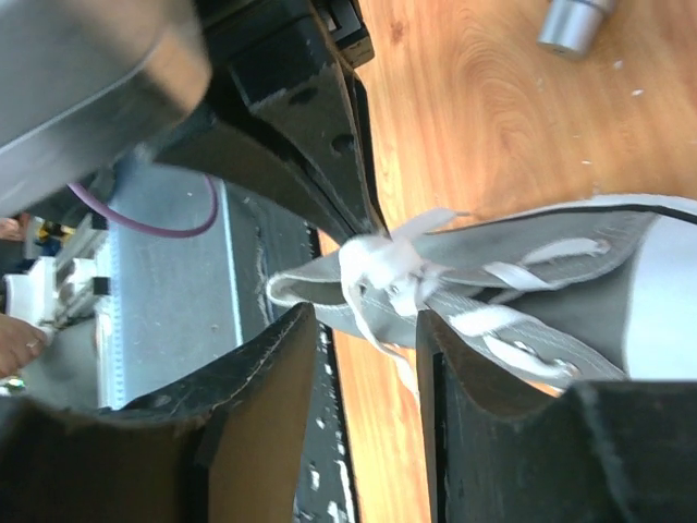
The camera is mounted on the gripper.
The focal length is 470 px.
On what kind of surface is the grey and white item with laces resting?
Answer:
A wood-grain surface.
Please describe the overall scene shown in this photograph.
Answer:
A grey and white item resembling a shoe, threaded with white laces, lies on a wood-grain surface while dark gripper parts extend into view around it. A silver cylindrical object sits near the top edge. On the left, beyond a dark edge, there are a grey panel, a purple cable and part of a person's hand.
what depth is the silver cylinder at [572, 22] at
Reply in plain English.
Answer:
The camera is separated from the silver cylinder at [572, 22] by 20.8 cm.
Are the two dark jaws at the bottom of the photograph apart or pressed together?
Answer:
The two dark jaws are apart, with a gap between them.
